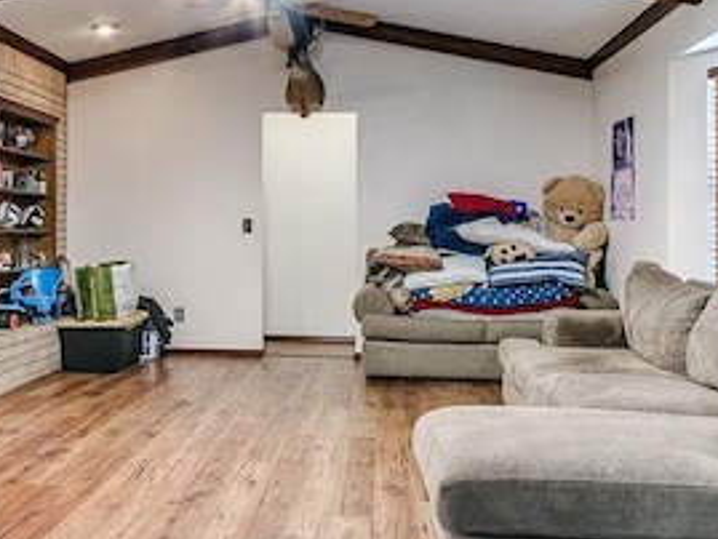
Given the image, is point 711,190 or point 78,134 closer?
point 711,190

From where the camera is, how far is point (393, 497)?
139 inches

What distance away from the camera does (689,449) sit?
2.44 meters

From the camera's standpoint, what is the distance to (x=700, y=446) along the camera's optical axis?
8.21ft

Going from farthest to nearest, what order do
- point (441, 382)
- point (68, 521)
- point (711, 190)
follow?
point (441, 382)
point (711, 190)
point (68, 521)

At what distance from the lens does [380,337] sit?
6121mm

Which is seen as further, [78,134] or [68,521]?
[78,134]

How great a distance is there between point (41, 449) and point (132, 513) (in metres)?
1.10

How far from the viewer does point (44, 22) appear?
5.99 metres

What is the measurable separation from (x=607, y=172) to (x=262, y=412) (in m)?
3.37

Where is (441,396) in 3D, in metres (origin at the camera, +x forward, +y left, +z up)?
(5.65, -0.50, -0.79)

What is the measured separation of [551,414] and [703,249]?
111 inches

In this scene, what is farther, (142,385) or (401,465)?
(142,385)

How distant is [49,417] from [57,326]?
5.49ft

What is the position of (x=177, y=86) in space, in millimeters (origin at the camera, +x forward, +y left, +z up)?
(7189, 1533, 1541)

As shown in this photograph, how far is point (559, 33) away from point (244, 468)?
4032mm

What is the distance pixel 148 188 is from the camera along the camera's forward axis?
7.23m

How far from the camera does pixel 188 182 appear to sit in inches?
284

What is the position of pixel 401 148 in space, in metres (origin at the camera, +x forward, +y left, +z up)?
(7.26, -0.33, 1.01)

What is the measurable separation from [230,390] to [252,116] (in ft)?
8.26

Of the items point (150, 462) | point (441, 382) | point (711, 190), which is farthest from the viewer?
point (441, 382)

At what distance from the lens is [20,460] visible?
3.90 metres

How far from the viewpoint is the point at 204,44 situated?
7.08 meters
